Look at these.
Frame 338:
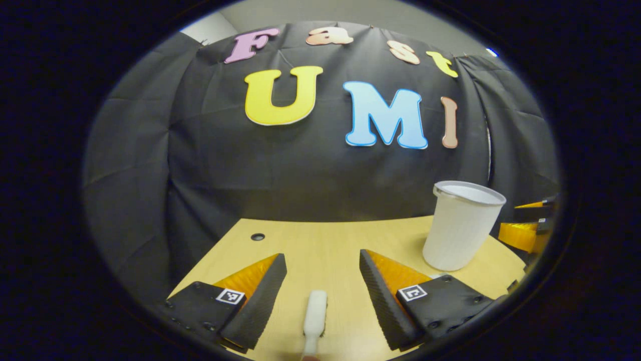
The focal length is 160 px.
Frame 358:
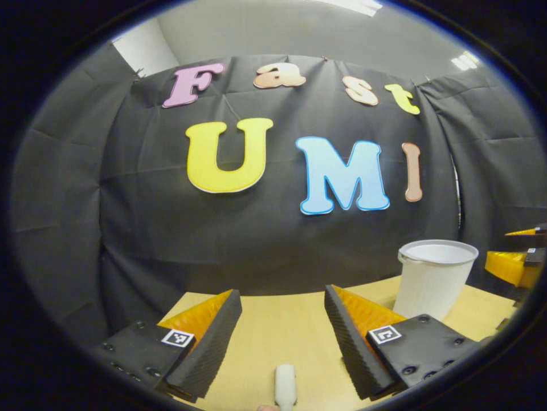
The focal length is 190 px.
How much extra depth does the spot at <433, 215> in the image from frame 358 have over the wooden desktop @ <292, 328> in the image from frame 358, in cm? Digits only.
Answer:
26.4
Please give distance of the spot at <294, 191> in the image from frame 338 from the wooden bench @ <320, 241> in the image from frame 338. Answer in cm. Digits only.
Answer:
25.3
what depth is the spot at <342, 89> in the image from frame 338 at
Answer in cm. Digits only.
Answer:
55.6
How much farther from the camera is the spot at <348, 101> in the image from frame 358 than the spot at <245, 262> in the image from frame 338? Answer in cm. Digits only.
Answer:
29.9
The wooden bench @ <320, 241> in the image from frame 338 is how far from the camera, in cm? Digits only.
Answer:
53.7
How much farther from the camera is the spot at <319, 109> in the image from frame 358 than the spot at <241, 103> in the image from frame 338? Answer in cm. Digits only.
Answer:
11.9
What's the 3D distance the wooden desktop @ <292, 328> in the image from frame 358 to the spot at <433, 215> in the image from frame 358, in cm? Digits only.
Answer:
90.6
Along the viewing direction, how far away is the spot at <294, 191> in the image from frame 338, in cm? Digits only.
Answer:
65.0
